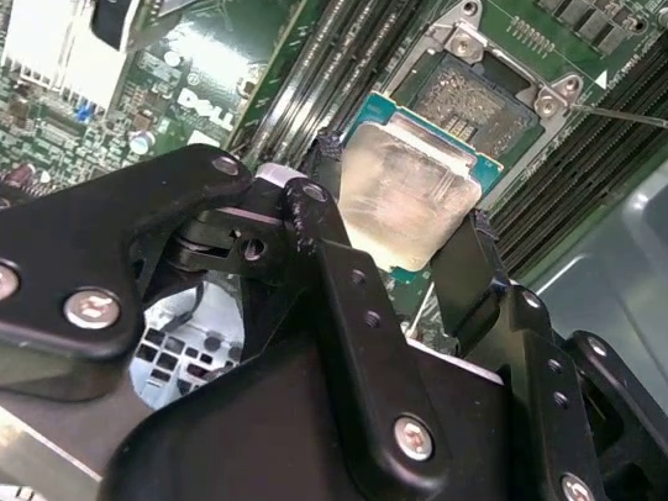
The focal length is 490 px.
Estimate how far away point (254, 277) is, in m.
0.11
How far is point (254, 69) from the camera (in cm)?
20.9
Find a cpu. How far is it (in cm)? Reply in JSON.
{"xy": [406, 198], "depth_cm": 14.5}
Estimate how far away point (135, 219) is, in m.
0.08
